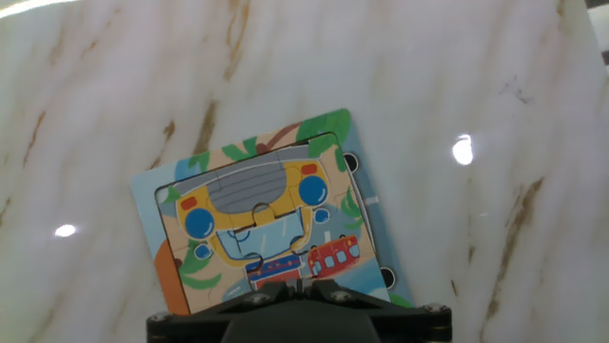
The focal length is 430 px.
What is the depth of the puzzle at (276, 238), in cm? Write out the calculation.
True span ≈ 14.5 cm
Edge pixels: (159, 276), (378, 206)
Span in pixels = √((378 − 159)² + (276 − 206)²) = 230 px
Distance from the camera = focal length × true span ÷ span in pixels = 430 × 14.5 ÷ 230 = 27.1 cm
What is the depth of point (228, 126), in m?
0.281
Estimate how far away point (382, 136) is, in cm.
28.1
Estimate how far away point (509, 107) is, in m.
0.283
